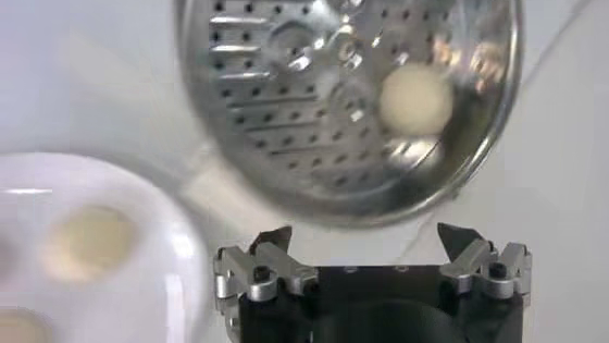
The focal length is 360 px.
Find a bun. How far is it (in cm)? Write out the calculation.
Position in the image: (415, 99)
Opposite edges: (380, 99), (452, 99)
Size in pixels = 452 - 380 = 72 px
Actual size ~ 7.0 cm
Depth = focal length * actual size / size in pixels = 360 * 7.0 / 72 = 35.0 cm
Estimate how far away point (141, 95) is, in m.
0.404
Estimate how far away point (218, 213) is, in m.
0.271
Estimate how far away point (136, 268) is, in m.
0.423
